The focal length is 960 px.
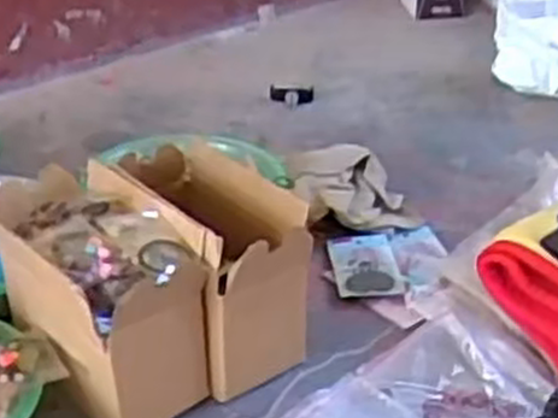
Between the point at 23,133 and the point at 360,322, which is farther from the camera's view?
the point at 23,133

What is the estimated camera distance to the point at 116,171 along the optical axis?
97.7 cm

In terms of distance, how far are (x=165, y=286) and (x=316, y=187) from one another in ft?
1.385

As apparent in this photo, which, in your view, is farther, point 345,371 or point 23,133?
point 23,133

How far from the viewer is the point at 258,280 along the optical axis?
2.906 ft

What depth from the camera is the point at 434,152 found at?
4.665 ft

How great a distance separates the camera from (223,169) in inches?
38.93

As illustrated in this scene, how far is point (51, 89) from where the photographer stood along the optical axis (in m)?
1.645

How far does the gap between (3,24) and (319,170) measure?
627 mm

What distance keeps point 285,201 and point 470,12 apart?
3.893ft

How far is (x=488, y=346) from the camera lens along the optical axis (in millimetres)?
953

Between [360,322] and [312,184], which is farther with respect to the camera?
[312,184]

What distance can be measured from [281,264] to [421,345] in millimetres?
174

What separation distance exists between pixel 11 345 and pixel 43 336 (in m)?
0.030

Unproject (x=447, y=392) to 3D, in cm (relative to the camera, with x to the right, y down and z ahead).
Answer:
(16.6, 18.0, 92.9)

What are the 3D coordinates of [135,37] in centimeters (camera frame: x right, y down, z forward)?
(-24.6, -29.3, 174.7)

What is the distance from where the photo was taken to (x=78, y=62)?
1.702 meters

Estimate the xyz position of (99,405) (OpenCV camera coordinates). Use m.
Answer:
(-0.164, 0.180, 0.882)

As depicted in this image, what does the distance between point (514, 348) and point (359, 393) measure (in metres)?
0.166

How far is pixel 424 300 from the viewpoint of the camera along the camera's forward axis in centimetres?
100.7

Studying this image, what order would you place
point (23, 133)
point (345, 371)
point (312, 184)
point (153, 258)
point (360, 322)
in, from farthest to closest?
1. point (23, 133)
2. point (312, 184)
3. point (360, 322)
4. point (345, 371)
5. point (153, 258)

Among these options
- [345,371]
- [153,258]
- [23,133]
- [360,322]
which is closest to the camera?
[153,258]

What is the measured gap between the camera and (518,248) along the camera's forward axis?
39.27 inches
